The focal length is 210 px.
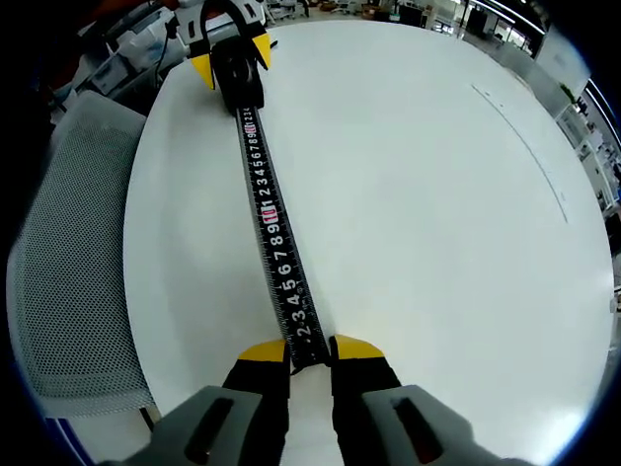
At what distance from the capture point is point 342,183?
0.161m

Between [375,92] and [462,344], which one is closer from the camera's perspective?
[462,344]

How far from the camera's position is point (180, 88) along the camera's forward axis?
0.858 ft

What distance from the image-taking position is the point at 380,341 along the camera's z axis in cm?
12.1

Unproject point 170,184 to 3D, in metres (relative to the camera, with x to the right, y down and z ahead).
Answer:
(-0.145, -0.052, 0.177)

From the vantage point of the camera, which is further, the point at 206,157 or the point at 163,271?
the point at 206,157

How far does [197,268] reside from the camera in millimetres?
145

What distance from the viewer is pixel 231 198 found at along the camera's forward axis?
0.536 feet

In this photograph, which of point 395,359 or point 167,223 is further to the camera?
point 167,223

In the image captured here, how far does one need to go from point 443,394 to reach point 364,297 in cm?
11.0

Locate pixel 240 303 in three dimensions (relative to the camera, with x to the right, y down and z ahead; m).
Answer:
(-0.049, 0.049, 0.135)

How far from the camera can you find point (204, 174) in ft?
0.576

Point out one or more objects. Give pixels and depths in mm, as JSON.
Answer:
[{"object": "blade", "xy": [270, 218], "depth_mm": 143}]

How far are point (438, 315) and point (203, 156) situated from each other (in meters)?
0.252

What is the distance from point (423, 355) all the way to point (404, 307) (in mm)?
41

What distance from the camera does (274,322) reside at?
0.425 ft

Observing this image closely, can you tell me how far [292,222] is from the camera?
0.500 ft

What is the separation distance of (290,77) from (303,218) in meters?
0.214
